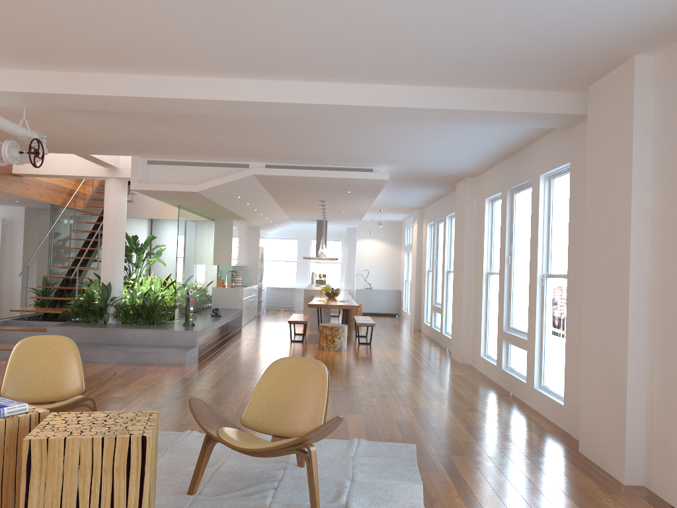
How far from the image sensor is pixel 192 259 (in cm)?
1073

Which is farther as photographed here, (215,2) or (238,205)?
(238,205)

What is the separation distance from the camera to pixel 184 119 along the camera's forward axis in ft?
18.5

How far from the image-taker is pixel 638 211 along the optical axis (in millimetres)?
3821

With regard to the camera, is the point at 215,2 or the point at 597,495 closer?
the point at 215,2

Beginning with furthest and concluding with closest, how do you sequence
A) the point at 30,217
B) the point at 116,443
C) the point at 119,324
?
the point at 30,217 > the point at 119,324 > the point at 116,443

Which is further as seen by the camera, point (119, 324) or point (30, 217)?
point (30, 217)

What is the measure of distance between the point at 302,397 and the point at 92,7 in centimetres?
265

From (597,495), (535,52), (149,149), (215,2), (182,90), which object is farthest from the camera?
(149,149)

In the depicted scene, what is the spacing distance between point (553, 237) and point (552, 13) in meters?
2.91

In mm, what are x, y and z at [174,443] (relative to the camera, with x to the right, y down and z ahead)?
(-1201, 1384, 4285)

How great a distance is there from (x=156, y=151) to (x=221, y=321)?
12.1 ft

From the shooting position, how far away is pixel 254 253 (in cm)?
1507

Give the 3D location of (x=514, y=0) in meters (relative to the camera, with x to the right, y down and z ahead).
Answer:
(0.94, -1.35, 3.13)

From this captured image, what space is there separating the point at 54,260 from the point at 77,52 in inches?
288

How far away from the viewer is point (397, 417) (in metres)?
5.32

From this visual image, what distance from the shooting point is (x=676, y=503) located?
3427 mm

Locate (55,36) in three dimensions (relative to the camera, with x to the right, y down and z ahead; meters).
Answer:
(-1.87, -1.44, 3.87)

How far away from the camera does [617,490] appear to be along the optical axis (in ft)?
12.1

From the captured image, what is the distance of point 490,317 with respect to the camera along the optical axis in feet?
25.4

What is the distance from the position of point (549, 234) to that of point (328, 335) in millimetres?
4398

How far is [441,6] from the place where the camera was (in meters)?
3.23

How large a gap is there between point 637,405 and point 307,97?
323 cm
